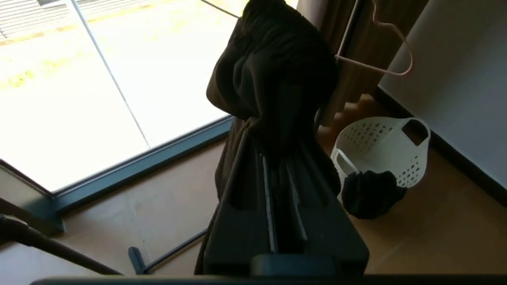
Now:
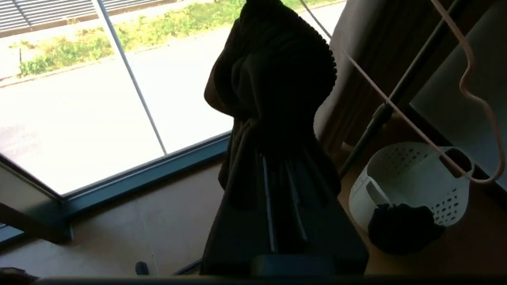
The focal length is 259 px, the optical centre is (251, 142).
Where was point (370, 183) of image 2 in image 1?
[339, 155]
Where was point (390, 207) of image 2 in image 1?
[357, 173]
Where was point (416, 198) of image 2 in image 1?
[383, 167]
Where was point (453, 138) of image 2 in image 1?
[417, 113]
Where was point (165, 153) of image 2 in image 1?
[149, 146]
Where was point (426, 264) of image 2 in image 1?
[397, 226]
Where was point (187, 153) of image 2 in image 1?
[171, 145]
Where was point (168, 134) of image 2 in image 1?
[151, 129]
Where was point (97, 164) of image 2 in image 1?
[83, 159]
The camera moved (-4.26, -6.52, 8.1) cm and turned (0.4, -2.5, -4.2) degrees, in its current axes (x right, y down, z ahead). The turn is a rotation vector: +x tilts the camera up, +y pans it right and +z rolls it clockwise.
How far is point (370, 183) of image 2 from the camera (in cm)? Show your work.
Match in image 1: (339, 155)
Lens distortion: small
With the camera's turn undone = (339, 155) rotated by (-0.4, 2.5, 4.2) degrees = (351, 164)
Disparity in x = 351 - 370 = -19 px
Pixels from centre = 351 - 251 = 100 px
Depth = (focal length · move right - pixels from centre · move ahead) / disparity = (259 · (-4.26) - 100 · 8.1) / (-19) = (-1103.34 - 810) / (-19) = -1913.34 / (-19) = 100.7 cm
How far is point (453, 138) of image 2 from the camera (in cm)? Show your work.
Match in image 1: (417, 113)
Lens distortion: small
With the camera's turn undone = (417, 113) rotated by (-0.4, 2.5, 4.2) degrees = (435, 127)
Disparity in x = 435 - 453 = -18 px
Pixels from centre = 435 - 251 = 184 px
Depth = (focal length · move right - pixels from centre · move ahead) / disparity = (259 · (-4.26) - 184 · 8.1) / (-18) = (-1103.34 - 1490.4) / (-18) = -2593.74 / (-18) = 144.1 cm
